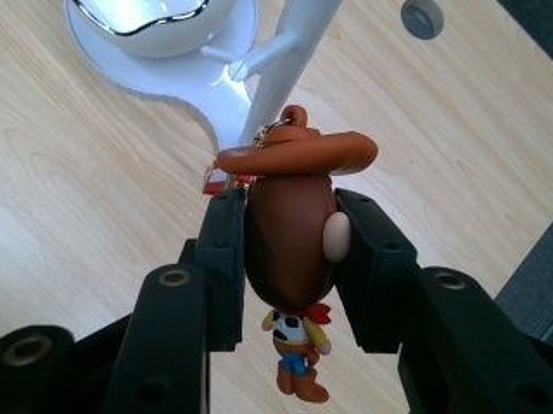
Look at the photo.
Straight-line distance, the surface at column 294, row 152 to the post seen at column 286, row 59: 10cm.
The 3D distance between the surface at column 406, row 195 and the surface at column 95, row 30 comes to 31cm.
Relative to the camera, the post seen at column 286, row 59 sits at a depth of 17cm.
The estimated distance from the surface at column 95, row 118 to the surface at column 261, row 240 is 29cm.
The surface at column 540, row 28 sits 139cm from the camera.
Measured from the camera, the surface at column 406, row 195 is 38cm away.
The z-distance from the camera to the surface at column 261, row 240 is 9cm.
In the comparison between the surface at column 95, row 118 and the surface at column 436, row 57, the closer to the camera is the surface at column 95, row 118.
